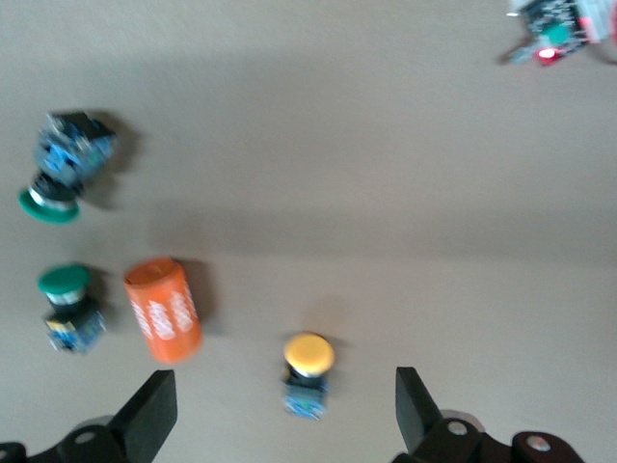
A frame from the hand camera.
<question>From this vantage point, how far off is the surface at [467, 158]?</question>
<answer>around 240 millimeters</answer>
<question>is the surface at [236, 338] nearer to camera compared to the surface at [458, 295]</question>
<answer>no</answer>
<question>What depth does the camera see the surface at [198, 326] at?</question>
<answer>around 330 millimeters</answer>
<question>Please identify which of the surface at [569, 296] and the surface at [275, 323] is nearest the camera.</question>
<answer>the surface at [569, 296]</answer>
<question>Need depth of the surface at [372, 174] from the camera.</question>
<answer>around 255 millimeters</answer>
<question>How far apart, point to point, are the surface at [372, 174] and the surface at [467, 158]?</question>
<answer>around 61 millimeters</answer>
<question>Distance, the surface at [236, 338] to the surface at [275, 323]?</question>
<answer>around 45 millimeters</answer>
